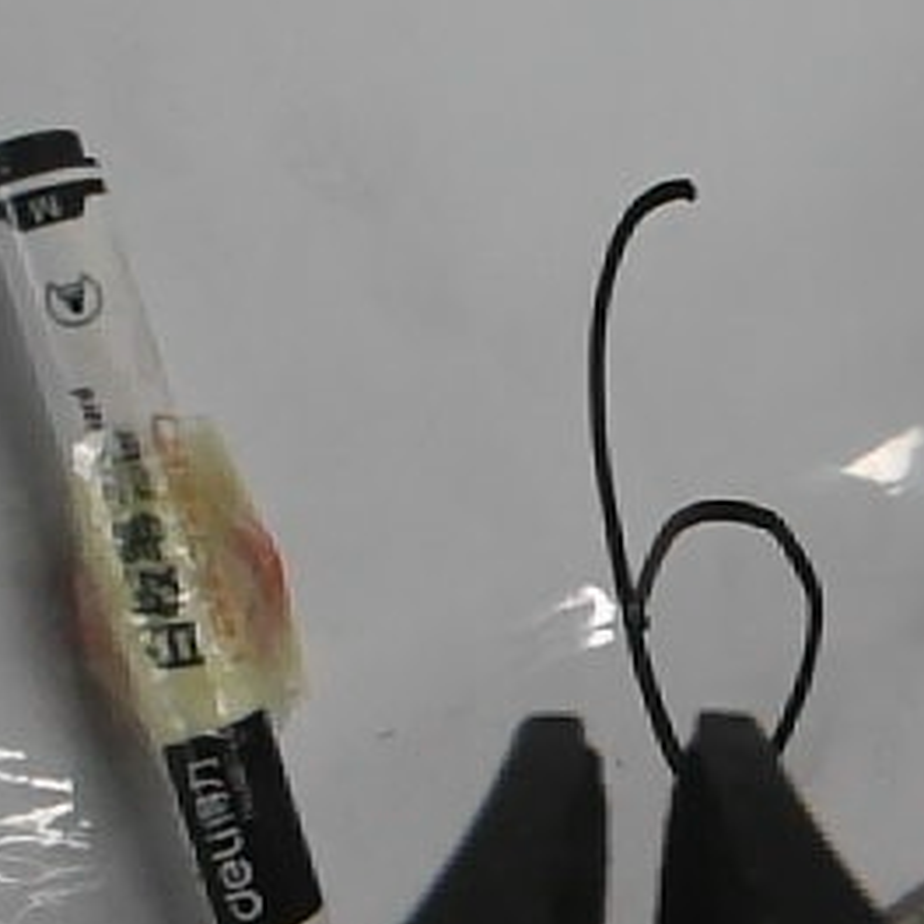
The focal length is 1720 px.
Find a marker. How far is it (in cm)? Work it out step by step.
Location: (180, 586)
Endpoints: (77, 584), (267, 538)
Size in the image = √((267 - 77)² + (584 - 538)²) = 195 px
Actual size ≈ 2.8 cm
Depth = focal length × actual size / size in the image = 1720 × 2.8 / 195 = 24.7 cm
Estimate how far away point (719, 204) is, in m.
0.322
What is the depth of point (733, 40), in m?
0.331
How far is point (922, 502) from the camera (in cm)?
34.1
